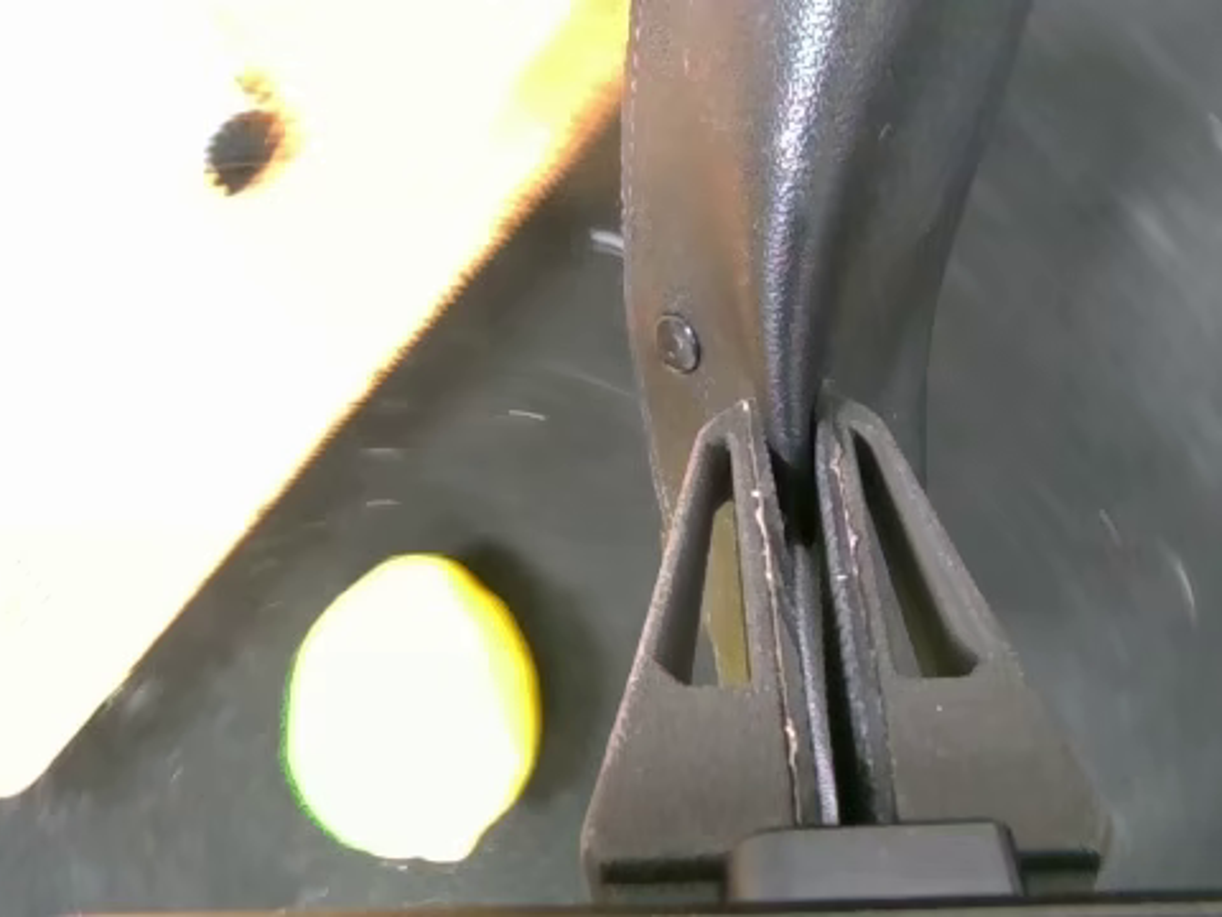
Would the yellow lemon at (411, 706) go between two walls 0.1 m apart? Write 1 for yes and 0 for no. 1
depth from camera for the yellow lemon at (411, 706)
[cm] 22.9 cm
